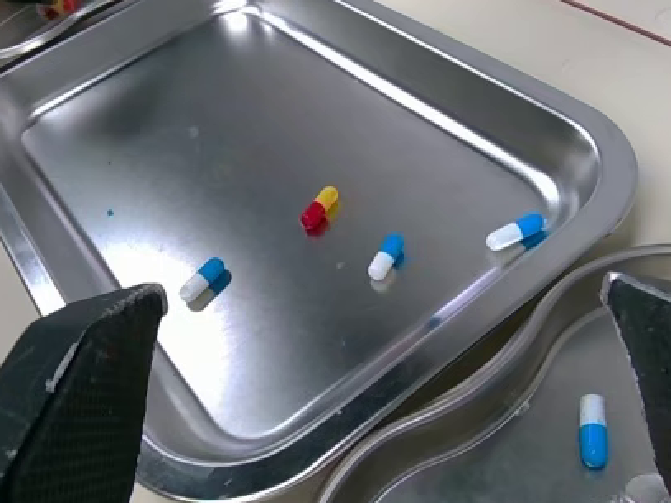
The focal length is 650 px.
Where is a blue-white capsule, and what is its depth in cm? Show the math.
Pixel: (594, 414)
Endpoints: (593, 394), (593, 467)
Size in pixels = 467 - 394 = 73 px
Real size ~ 2.2 cm
Depth = focal length * real size / size in pixels = 650 * 2.2 / 73 = 19.6 cm
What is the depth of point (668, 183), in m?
0.241
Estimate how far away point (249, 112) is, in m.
0.329
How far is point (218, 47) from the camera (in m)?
0.376
